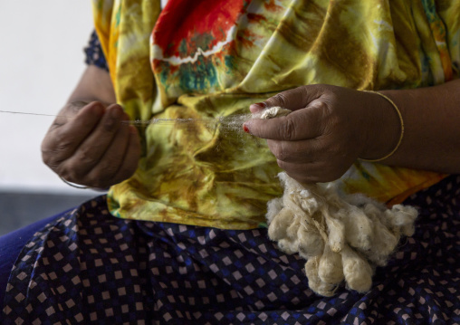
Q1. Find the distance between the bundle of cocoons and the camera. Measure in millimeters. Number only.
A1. 678

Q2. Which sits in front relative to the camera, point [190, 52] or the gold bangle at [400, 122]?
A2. gold bangle at [400, 122]

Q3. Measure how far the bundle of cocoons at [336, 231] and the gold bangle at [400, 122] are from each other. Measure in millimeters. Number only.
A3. 124

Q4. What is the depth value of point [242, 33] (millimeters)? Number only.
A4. 774

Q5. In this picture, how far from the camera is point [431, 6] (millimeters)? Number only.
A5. 738

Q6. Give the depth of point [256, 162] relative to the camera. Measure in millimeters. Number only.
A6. 763

